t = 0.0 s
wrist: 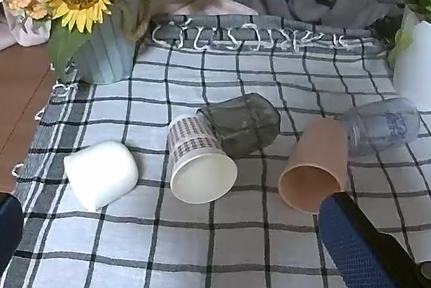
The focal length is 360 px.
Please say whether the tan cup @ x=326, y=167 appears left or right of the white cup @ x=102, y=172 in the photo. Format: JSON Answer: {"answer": "right"}
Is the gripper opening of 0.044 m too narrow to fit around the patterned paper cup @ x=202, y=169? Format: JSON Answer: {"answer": true}
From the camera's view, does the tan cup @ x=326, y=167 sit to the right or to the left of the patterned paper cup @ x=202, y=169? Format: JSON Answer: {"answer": "right"}
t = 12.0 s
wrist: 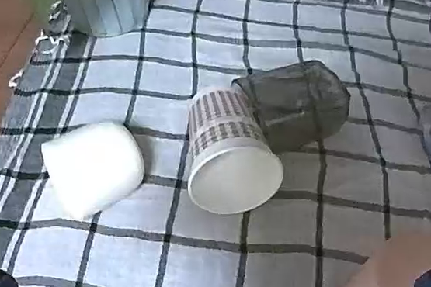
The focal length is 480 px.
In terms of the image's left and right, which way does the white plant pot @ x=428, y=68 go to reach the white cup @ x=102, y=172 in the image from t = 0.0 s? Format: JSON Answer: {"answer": "left"}
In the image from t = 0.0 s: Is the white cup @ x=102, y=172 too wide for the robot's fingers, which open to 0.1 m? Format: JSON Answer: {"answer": false}
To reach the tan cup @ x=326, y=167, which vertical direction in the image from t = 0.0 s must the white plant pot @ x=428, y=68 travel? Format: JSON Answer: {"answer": "down"}
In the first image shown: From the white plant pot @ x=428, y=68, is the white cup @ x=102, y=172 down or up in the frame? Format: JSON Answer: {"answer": "down"}
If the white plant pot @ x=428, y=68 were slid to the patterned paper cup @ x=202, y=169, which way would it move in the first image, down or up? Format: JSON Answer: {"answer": "down"}
